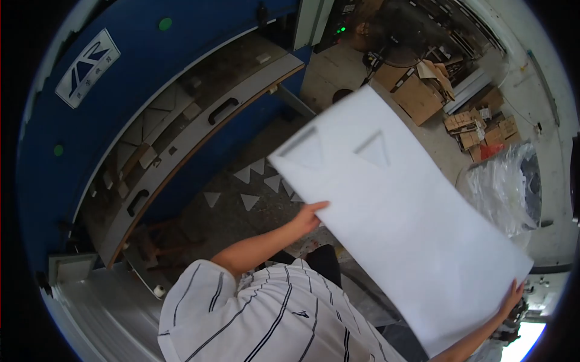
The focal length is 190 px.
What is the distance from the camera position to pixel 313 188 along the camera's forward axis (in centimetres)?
57.5

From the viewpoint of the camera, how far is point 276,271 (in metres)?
0.44

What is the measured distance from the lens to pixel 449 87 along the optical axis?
165.3 cm

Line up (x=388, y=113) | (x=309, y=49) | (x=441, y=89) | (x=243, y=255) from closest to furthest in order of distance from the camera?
(x=243, y=255)
(x=388, y=113)
(x=309, y=49)
(x=441, y=89)

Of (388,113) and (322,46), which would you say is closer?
(388,113)

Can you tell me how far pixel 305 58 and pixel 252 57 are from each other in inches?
15.98

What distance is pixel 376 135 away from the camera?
2.067 feet

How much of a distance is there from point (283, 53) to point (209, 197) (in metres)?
1.25

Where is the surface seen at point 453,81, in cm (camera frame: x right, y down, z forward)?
(204.0, -131.0, 159.5)

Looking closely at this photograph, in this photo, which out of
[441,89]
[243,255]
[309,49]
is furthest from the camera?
[441,89]

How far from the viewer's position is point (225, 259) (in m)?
0.40

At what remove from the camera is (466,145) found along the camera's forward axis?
1.98 m

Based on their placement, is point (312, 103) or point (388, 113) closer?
point (388, 113)

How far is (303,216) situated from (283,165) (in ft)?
0.56

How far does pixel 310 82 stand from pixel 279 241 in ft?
5.94

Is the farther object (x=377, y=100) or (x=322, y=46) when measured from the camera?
(x=322, y=46)

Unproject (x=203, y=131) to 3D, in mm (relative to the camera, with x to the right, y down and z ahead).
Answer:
(-371, -179, 616)

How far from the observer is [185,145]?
593mm

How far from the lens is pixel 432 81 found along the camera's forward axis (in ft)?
4.92

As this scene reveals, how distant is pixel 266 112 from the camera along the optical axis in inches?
62.93

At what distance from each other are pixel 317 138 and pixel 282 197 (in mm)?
993

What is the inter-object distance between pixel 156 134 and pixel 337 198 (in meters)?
0.73

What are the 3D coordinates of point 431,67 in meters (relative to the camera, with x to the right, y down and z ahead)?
(1.594, -1.375, 1.537)
